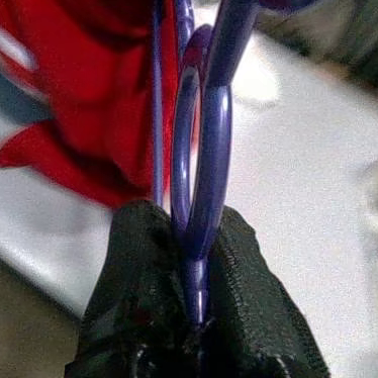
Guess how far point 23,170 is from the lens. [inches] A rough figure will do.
It's roughly 9in from the lens.

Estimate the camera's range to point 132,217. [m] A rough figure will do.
I'd estimate 0.08m.

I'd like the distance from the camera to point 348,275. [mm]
It's about 326mm away.

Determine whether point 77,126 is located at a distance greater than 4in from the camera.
Yes.

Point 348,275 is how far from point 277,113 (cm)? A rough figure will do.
About 26cm.

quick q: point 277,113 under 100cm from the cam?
Yes.

